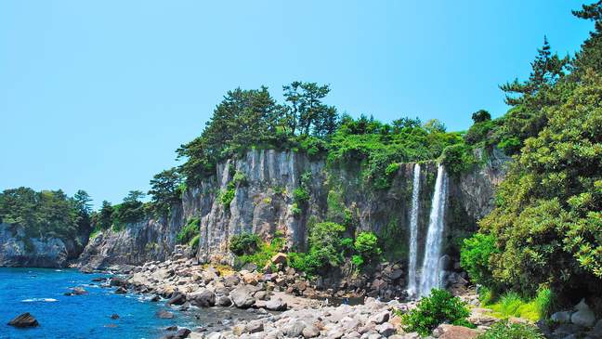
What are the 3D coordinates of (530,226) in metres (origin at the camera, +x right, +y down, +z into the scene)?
(6.70, 1.66, 12.01)

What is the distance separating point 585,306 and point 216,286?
31056mm

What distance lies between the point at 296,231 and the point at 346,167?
29.7 feet

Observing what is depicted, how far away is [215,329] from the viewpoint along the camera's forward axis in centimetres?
2439

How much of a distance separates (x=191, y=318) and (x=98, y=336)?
6.29m

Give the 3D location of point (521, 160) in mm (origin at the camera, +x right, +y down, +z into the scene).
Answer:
(7696, -324, 14320)

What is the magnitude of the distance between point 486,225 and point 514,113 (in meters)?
15.8

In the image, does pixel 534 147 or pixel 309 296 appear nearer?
pixel 534 147

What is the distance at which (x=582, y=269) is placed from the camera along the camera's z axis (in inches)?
435

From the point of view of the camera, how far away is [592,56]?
22.3 metres

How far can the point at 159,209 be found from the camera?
7600 centimetres

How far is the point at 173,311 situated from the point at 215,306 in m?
3.32

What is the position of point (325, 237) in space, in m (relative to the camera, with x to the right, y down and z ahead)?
(2.56, 7.06, 42.72)

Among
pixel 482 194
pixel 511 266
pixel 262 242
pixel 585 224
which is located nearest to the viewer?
pixel 585 224

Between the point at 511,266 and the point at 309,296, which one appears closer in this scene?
the point at 511,266

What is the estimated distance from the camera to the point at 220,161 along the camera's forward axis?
56.5 m

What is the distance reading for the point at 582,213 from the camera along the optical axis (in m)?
11.4

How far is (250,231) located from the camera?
47.3 m

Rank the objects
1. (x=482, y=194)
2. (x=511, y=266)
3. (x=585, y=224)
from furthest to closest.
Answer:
(x=482, y=194) → (x=511, y=266) → (x=585, y=224)

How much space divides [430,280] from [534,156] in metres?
24.3

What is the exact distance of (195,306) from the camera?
33.0 metres

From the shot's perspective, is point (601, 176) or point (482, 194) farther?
point (482, 194)

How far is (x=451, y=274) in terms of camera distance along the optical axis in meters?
34.6
